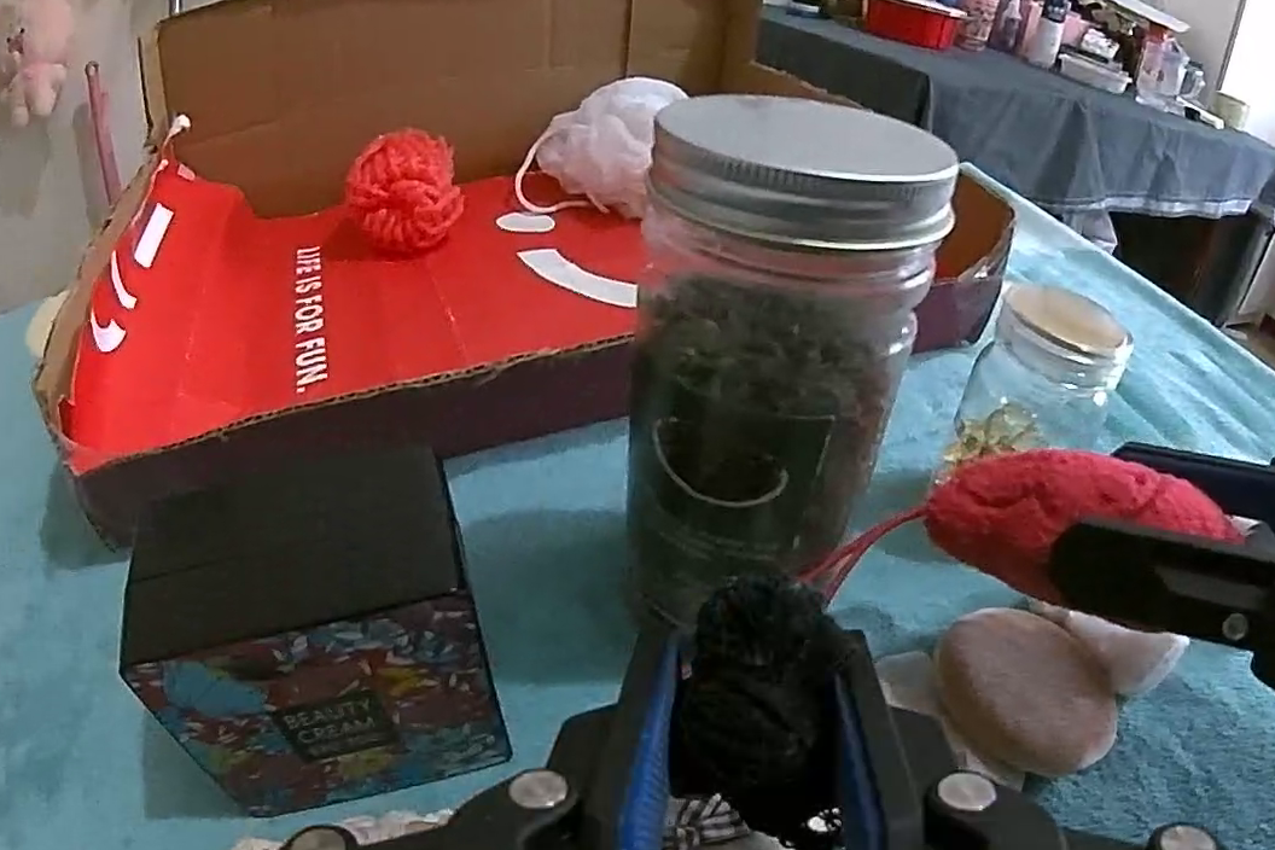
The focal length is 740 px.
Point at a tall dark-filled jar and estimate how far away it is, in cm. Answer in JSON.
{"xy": [797, 223], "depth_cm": 11.1}
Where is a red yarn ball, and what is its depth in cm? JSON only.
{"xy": [401, 196], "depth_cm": 30.0}
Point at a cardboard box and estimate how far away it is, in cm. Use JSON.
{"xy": [167, 382], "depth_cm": 20.4}
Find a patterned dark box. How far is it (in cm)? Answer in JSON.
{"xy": [301, 627], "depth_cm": 10.1}
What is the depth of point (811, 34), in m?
0.91
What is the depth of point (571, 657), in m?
0.18
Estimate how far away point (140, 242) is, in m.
0.24
